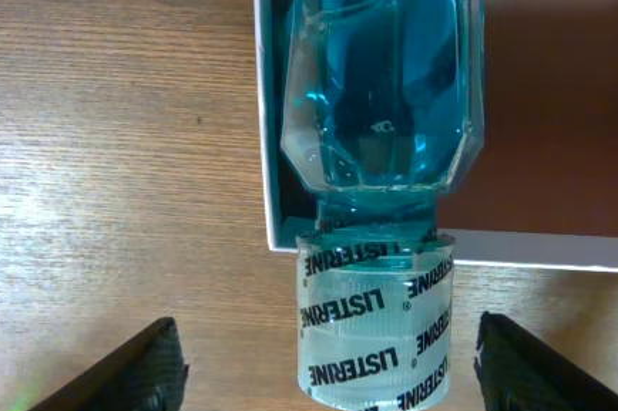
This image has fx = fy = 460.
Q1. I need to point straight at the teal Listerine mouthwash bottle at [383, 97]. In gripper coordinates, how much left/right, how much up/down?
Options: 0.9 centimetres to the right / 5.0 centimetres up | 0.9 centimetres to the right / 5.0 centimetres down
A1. 0.9 centimetres to the right / 5.0 centimetres up

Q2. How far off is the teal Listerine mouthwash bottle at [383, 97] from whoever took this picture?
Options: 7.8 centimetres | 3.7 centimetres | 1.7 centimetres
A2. 7.8 centimetres

